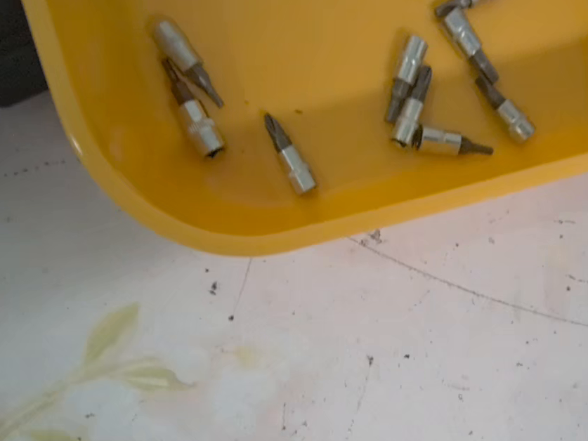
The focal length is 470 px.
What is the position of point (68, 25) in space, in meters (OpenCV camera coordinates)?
(-0.059, -0.049, 0.152)

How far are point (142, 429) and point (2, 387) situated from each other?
54 mm

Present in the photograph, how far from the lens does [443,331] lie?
0.20 metres

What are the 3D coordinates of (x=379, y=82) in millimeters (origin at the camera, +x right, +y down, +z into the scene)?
(38, -54, 204)

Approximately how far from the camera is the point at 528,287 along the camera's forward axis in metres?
0.20

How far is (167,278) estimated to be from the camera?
20.8 cm

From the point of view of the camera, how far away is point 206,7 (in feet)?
0.68

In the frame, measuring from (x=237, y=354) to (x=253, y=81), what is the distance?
0.11m

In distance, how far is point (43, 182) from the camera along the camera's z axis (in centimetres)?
21.2

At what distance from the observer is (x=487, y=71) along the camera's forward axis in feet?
0.65

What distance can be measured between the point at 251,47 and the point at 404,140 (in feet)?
0.23

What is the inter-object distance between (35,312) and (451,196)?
0.553ft

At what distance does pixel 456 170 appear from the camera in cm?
19.5

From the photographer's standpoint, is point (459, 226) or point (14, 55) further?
point (459, 226)

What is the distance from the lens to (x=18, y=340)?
21.0cm

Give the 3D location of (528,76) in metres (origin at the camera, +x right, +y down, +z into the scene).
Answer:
(0.105, -0.061, 0.201)

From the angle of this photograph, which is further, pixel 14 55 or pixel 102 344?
pixel 102 344

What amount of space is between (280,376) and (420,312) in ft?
0.22

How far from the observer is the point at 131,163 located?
0.511 feet

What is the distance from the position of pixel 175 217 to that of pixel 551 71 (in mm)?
170
